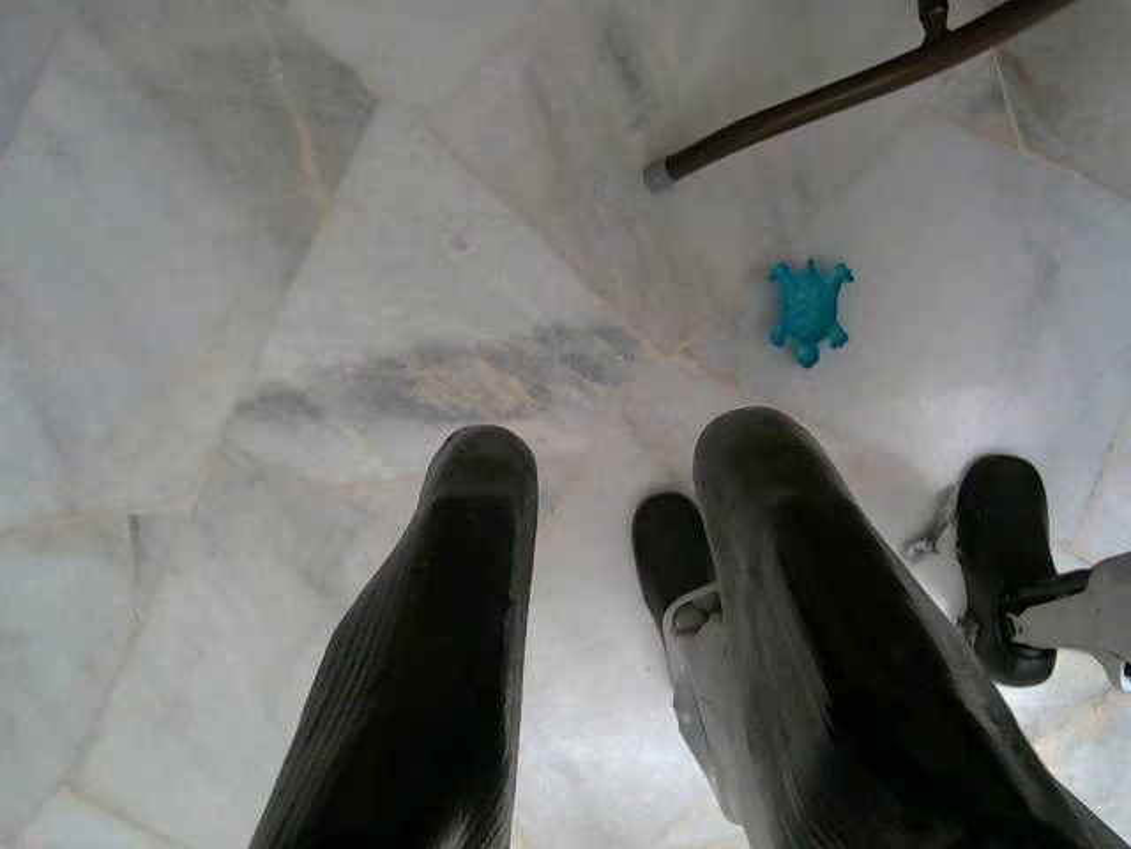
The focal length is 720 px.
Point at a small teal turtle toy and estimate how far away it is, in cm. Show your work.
Pixel: (810, 292)
Edge pixels: (811, 260), (811, 367)
Apparent size = 367 - 260 = 107 px
Real size ~ 8.9 cm
Distance = focal length * real size / apparent size = 720 * 8.9 / 107 = 59.9 cm
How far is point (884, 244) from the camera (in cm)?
60.2
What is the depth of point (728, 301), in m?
0.61
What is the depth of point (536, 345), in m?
0.63
